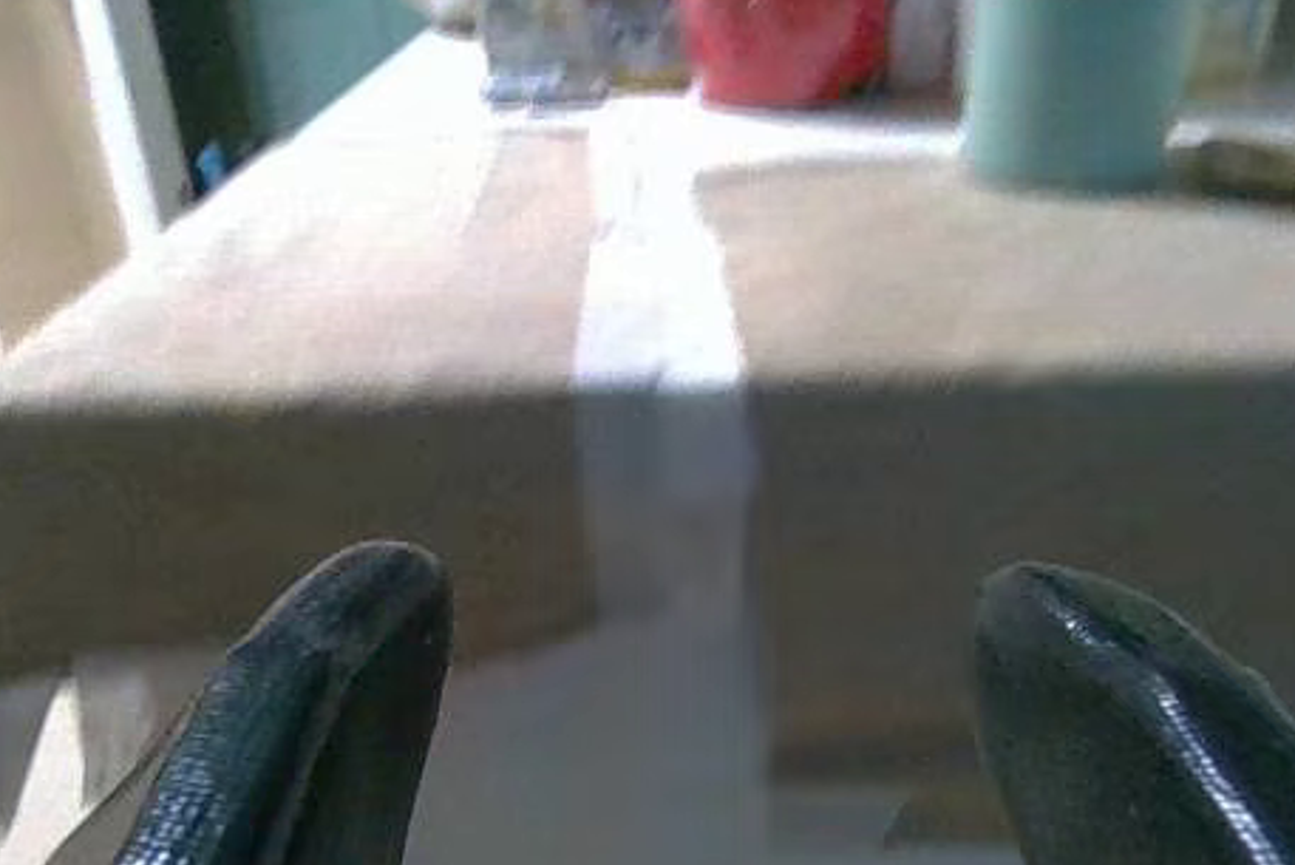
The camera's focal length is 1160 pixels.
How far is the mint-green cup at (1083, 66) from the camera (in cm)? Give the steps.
True span ≈ 7.5 cm
Endpoints: (964, 66), (1188, 66)
Span in pixels = 1188 - 964 = 224 px
Distance = focal length × true span / span in pixels = 1160 × 7.5 / 224 = 38.8 cm
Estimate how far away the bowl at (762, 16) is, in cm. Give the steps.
True span ≈ 9.7 cm
Endpoints: (685, 20), (889, 10)
Span in pixels = √((889 - 685)² + (20 - 10)²) = 204 px
Distance = focal length × true span / span in pixels = 1160 × 9.7 / 204 = 55.2 cm
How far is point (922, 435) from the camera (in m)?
0.29
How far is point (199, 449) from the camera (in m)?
0.30
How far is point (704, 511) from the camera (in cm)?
31.0
